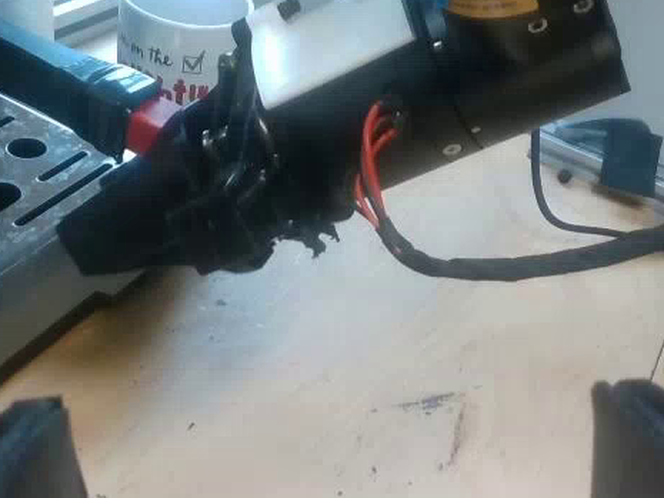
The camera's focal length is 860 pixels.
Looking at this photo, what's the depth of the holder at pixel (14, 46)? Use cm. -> 31.8 centimeters
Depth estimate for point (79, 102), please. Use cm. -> 30.5 centimeters
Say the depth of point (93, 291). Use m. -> 0.409 meters
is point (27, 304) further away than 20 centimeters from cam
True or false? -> true
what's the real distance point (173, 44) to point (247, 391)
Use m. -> 0.213 meters
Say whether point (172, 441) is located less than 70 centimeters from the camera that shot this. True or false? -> true
